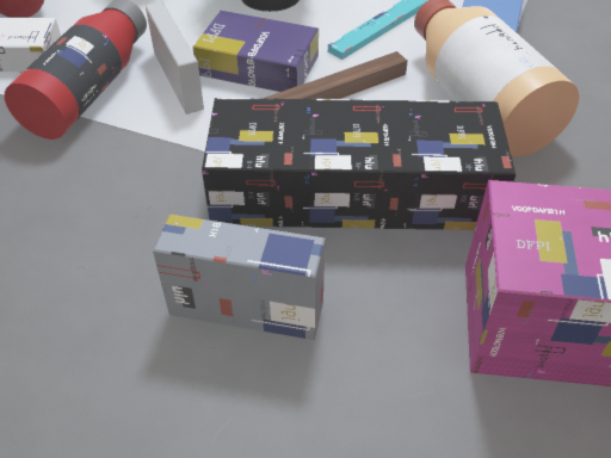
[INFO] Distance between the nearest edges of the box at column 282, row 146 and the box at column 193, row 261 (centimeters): 3.8 centimetres
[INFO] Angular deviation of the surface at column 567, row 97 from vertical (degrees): 0 degrees
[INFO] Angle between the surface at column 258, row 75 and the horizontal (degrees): 90 degrees
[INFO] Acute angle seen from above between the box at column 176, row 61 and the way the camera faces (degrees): 24 degrees
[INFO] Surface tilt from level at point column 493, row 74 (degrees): 43 degrees
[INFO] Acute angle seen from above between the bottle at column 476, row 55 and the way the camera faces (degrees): 23 degrees
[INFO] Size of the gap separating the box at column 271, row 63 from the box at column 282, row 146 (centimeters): 5.9 centimetres
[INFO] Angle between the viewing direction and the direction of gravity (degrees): 42 degrees
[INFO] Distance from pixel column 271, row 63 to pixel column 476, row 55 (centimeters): 13.1 centimetres
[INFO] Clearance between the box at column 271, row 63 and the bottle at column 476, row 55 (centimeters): 6.6 centimetres
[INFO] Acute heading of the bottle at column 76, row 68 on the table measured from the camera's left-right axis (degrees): 70 degrees
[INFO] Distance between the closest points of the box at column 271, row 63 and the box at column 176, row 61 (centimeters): 0.7 centimetres
